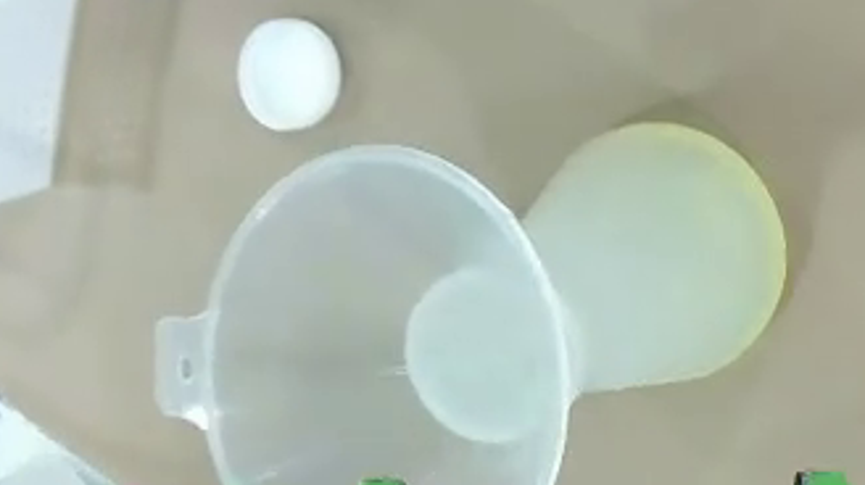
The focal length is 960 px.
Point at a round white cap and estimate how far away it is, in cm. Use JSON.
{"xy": [288, 61], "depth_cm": 43.8}
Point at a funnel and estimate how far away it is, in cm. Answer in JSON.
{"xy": [394, 328], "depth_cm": 24.6}
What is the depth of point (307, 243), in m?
0.22
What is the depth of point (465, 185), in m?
0.19
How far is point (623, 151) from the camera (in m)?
0.37
